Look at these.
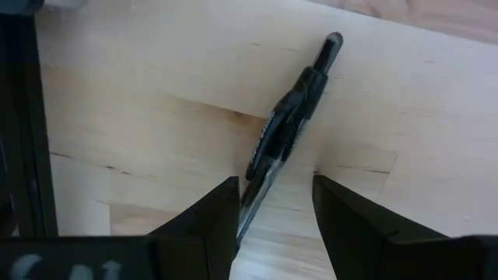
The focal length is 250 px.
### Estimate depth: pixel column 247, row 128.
108 millimetres

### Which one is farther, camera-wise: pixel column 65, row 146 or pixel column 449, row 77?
pixel column 65, row 146

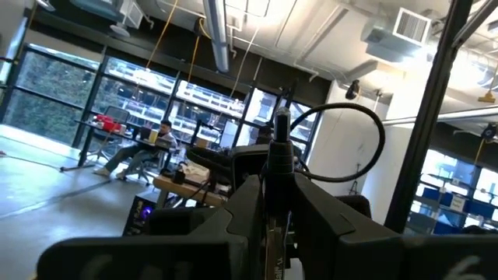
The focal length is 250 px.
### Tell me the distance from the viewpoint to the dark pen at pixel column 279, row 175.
96 millimetres

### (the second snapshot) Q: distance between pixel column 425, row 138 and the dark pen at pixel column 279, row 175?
660 millimetres

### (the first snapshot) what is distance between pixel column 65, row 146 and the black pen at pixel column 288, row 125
108 millimetres

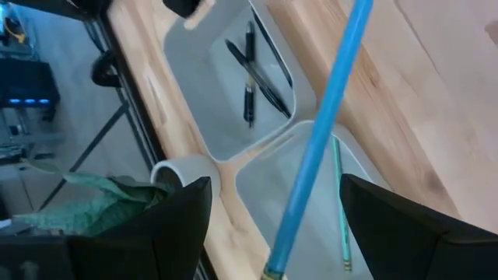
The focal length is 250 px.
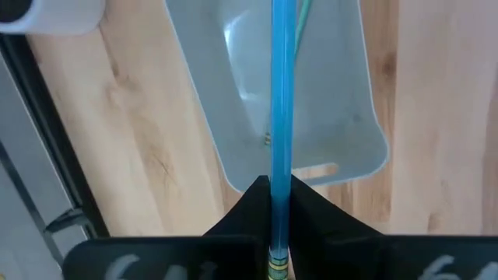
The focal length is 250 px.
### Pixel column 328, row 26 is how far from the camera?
242 millimetres

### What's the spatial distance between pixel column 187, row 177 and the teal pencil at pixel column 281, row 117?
271 millimetres

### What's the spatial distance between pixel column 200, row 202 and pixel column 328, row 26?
259 millimetres

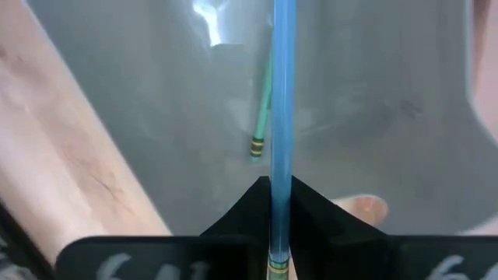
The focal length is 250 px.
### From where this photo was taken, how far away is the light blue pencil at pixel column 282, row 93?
75 millimetres

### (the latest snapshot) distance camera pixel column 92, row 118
192 millimetres

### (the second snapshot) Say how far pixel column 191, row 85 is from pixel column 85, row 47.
1881 millimetres

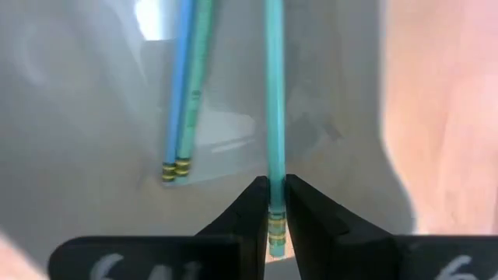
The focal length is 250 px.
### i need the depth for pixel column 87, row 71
134 millimetres

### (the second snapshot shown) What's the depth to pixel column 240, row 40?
4266 millimetres

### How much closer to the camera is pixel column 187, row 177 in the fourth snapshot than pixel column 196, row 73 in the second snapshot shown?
4140 millimetres

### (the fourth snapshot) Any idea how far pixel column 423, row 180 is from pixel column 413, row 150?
41 millimetres

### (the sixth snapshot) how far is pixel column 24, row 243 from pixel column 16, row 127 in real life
103 millimetres

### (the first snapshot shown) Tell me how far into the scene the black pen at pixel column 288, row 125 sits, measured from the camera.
96 millimetres

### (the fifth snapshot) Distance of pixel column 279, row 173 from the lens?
79 millimetres

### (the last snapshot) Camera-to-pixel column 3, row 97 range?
139 millimetres

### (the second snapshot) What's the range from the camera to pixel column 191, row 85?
4506 millimetres

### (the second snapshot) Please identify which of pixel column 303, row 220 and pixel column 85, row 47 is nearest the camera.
pixel column 303, row 220

